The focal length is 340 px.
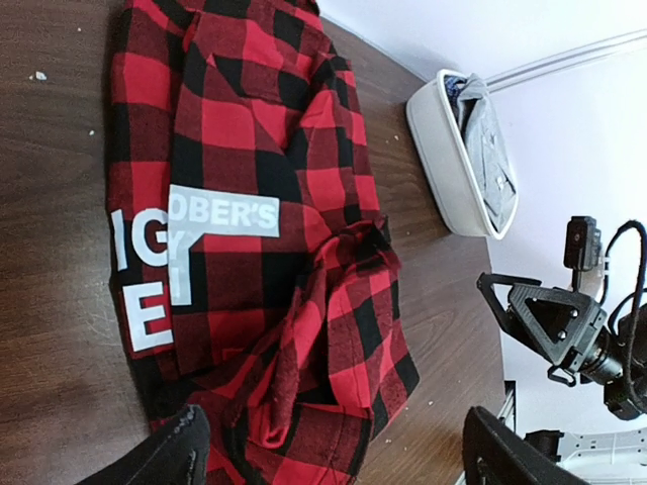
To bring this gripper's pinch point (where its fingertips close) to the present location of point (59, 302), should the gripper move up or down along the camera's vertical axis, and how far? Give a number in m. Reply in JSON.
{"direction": "up", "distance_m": 0.026}

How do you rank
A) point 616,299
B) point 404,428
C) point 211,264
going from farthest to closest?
point 616,299 → point 404,428 → point 211,264

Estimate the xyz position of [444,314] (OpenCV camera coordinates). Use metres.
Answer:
(0.161, 0.089, 0.466)

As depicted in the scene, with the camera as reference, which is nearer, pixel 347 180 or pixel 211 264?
pixel 211 264

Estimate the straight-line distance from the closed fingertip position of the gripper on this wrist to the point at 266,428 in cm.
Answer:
6.5

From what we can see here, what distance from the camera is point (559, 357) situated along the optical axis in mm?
233

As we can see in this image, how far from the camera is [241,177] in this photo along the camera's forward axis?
22.0 cm

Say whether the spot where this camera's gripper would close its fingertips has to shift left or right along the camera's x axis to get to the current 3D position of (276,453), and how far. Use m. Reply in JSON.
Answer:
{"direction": "left", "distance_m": 0.035}

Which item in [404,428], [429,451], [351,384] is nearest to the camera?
[351,384]

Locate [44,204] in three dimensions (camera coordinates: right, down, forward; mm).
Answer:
(-158, -27, 140)

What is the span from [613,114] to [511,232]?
368 mm

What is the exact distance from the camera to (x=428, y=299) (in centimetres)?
43.3

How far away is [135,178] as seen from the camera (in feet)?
0.574

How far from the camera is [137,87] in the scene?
0.172m

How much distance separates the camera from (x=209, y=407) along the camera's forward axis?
0.152 meters

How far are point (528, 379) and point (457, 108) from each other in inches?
25.75

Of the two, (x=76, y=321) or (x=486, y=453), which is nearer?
(x=486, y=453)

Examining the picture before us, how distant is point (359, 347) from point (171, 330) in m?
0.133

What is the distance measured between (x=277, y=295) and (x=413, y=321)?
0.739 feet

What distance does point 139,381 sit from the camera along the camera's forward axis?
164 millimetres

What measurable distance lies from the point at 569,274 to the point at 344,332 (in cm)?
63.2

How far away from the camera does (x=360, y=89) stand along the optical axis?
40.1cm

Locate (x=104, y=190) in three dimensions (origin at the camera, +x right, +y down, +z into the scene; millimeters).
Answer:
(-135, -37, 169)

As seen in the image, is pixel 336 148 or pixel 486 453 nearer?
pixel 486 453

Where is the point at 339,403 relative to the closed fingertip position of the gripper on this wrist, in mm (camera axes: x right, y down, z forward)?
(4, 54, 133)

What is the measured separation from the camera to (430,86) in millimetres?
436

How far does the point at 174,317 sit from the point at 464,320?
464 millimetres
